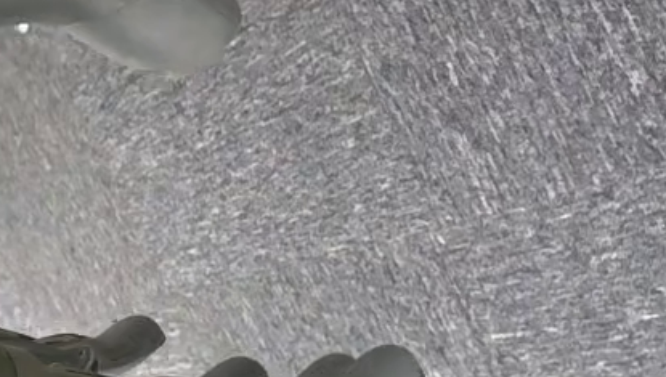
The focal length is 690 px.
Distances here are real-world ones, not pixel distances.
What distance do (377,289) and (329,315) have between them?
0.349 feet

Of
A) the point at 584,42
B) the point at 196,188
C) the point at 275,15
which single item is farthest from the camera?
the point at 196,188

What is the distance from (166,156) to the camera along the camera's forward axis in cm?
108.1

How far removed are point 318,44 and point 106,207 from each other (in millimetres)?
602

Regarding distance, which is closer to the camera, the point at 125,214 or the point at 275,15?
the point at 275,15

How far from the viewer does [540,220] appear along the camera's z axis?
76.4 centimetres

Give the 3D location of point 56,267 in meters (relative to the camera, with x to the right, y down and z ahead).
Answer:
(-0.600, 0.171, 1.434)

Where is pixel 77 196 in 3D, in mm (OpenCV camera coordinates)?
(-493, 15, 1283)

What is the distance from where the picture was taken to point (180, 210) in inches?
43.92

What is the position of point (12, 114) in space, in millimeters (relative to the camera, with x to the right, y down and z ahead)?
(-646, -150, 1320)

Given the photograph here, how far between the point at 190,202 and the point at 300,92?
12.43 inches

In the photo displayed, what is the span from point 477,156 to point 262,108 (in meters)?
0.300

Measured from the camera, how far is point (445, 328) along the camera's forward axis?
2.910ft

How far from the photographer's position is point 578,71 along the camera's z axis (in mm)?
687

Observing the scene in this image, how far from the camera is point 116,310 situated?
53.23 inches

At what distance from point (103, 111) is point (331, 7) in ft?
1.680

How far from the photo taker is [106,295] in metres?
1.353

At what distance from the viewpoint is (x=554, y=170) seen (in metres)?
0.735

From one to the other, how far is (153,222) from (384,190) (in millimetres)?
485

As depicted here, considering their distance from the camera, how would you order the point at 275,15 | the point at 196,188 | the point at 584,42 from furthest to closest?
the point at 196,188
the point at 275,15
the point at 584,42

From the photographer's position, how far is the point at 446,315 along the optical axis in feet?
2.880

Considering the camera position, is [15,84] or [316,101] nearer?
[316,101]

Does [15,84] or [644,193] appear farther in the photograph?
[15,84]
